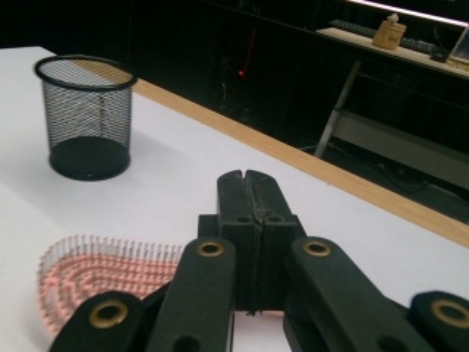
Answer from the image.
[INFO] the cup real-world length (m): 0.125
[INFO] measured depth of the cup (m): 0.281
